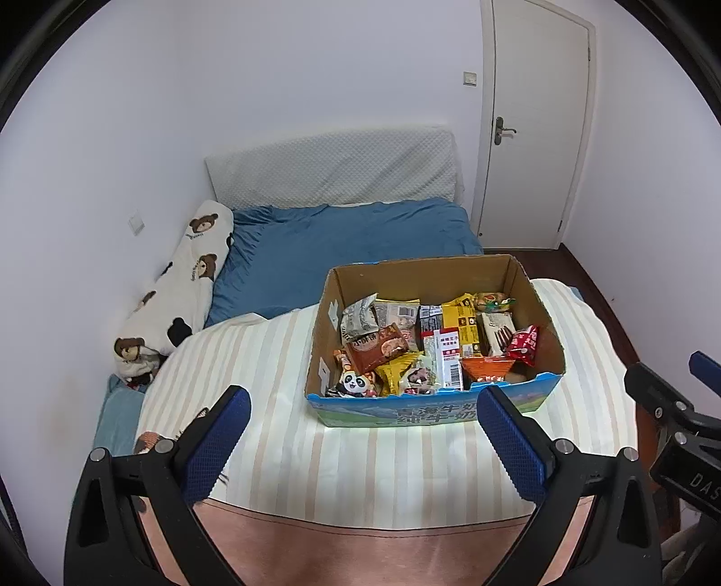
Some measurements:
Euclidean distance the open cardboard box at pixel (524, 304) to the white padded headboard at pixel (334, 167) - 1.384 meters.
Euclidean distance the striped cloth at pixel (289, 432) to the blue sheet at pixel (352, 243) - 1.085 meters.
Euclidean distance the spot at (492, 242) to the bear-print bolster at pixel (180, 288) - 1.982 meters.
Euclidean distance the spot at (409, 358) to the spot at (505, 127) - 1.720 meters.
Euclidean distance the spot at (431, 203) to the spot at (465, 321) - 1.289 meters.
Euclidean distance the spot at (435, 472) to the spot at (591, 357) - 0.404 meters.
